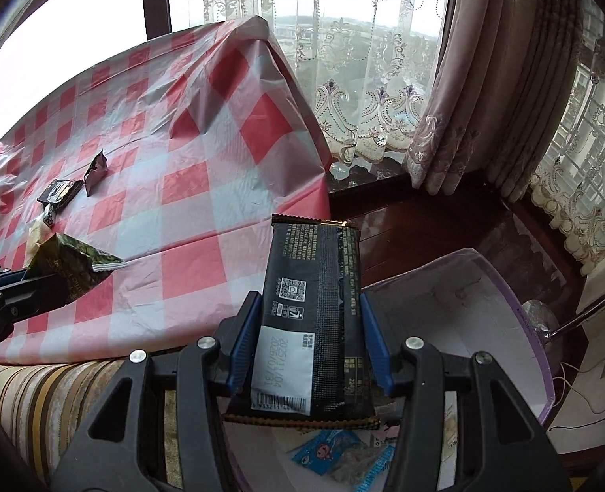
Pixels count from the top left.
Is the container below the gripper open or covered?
It is open at the top, with its contents visible.
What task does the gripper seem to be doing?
Putting wrappers into a bin
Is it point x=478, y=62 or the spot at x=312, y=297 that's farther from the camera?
point x=478, y=62
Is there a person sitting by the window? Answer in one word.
No
